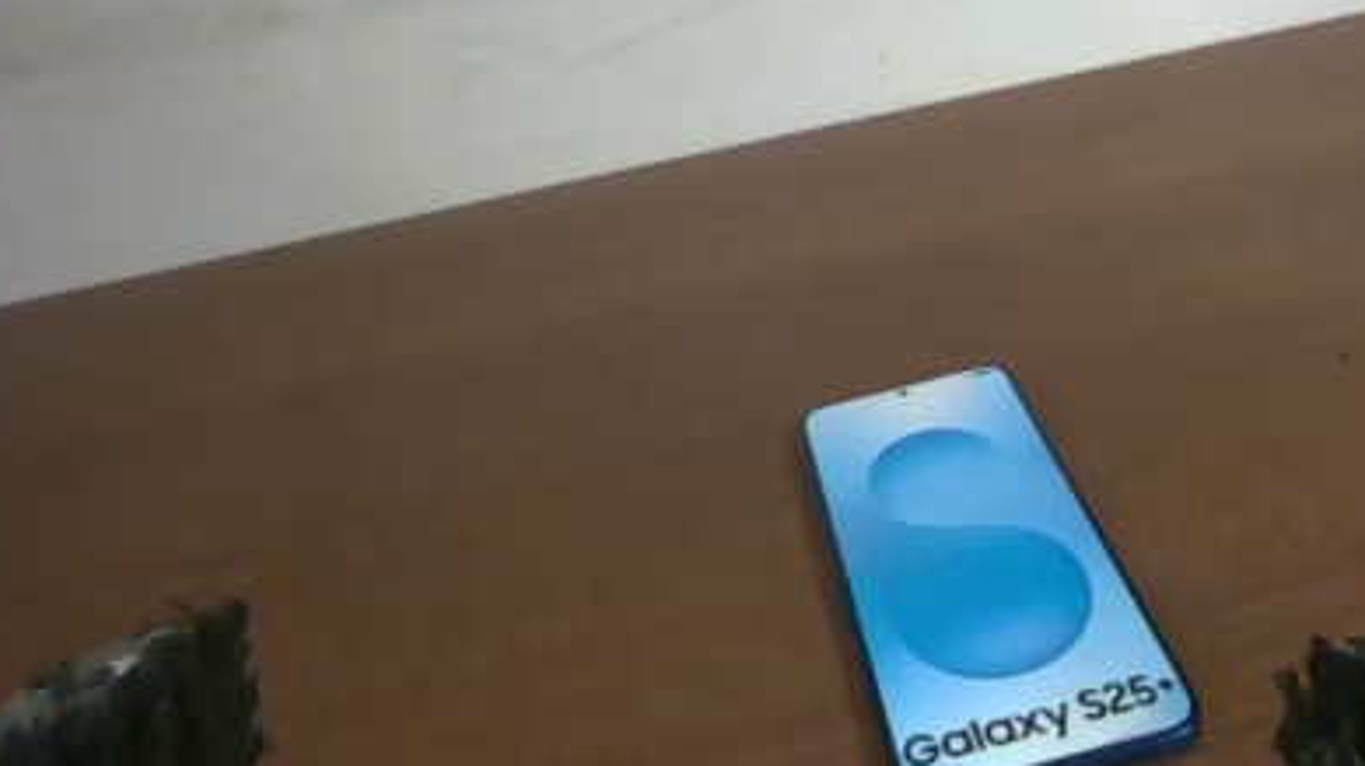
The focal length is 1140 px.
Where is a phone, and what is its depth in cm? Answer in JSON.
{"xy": [1030, 687], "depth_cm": 28.5}
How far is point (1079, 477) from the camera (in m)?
0.358
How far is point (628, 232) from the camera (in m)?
0.562
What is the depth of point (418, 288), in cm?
54.9
